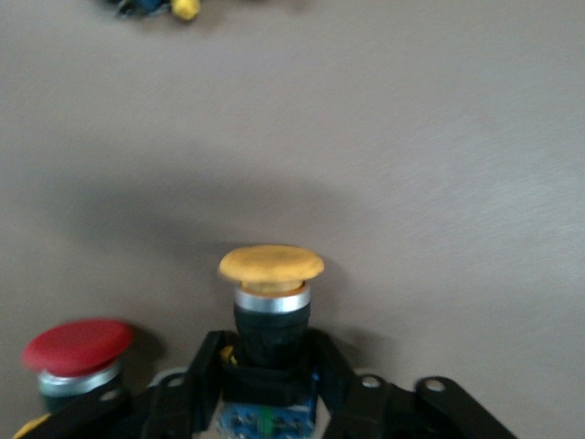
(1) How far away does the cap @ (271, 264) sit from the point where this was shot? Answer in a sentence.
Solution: The picture puts the cap @ (271, 264) at a depth of 13.1 cm.
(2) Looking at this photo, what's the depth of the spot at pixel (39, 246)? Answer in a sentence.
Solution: The distance from the camera to the spot at pixel (39, 246) comes out to 16.8 cm.
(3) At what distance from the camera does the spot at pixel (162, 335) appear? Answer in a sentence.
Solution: The depth at the spot at pixel (162, 335) is 16.2 cm.
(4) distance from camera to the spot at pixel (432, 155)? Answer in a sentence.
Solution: The spot at pixel (432, 155) is at a depth of 14.4 cm.
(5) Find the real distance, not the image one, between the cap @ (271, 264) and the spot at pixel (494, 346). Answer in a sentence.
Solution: The distance from the cap @ (271, 264) to the spot at pixel (494, 346) is 9.8 cm.
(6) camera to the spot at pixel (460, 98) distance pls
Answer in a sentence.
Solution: The spot at pixel (460, 98) lies at roughly 14.1 cm from the camera.
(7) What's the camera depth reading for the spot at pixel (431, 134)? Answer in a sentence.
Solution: The range from the camera to the spot at pixel (431, 134) is 14.3 cm.
